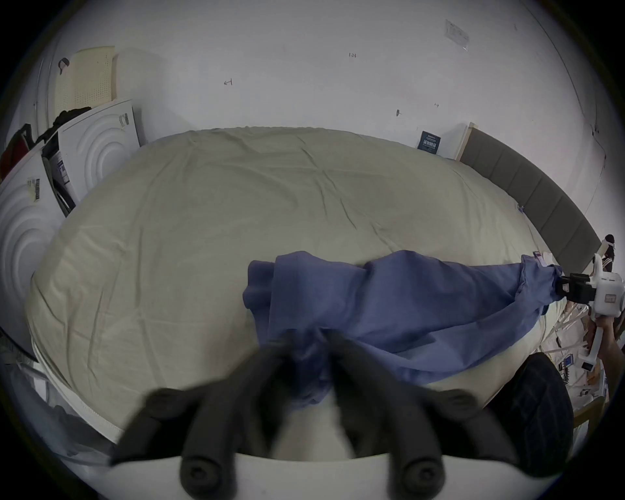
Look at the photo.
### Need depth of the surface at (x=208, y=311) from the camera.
The surface at (x=208, y=311) lies at roughly 6.7 inches from the camera.

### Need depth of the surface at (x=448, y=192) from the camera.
The surface at (x=448, y=192) lies at roughly 18.3 inches from the camera.

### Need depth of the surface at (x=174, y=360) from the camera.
The surface at (x=174, y=360) lies at roughly 5.1 inches from the camera.

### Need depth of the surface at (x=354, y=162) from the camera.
The surface at (x=354, y=162) lies at roughly 19.2 inches from the camera.

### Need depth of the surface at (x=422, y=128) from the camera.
The surface at (x=422, y=128) lies at roughly 35.7 inches from the camera.

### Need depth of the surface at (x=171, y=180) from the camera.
The surface at (x=171, y=180) lies at roughly 13.2 inches from the camera.

